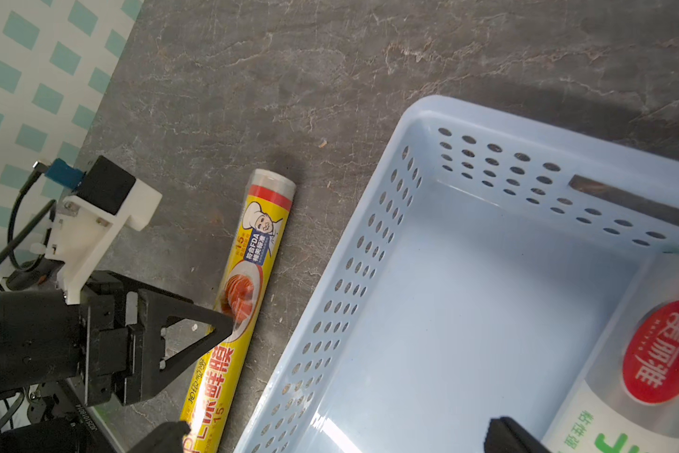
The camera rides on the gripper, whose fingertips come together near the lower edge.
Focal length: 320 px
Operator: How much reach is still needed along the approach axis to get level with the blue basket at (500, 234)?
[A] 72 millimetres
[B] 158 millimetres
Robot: [B]
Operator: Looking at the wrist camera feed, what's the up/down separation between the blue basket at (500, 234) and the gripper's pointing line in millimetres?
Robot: up 4 millimetres
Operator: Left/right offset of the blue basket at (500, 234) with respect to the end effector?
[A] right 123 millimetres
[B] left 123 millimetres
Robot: [A]
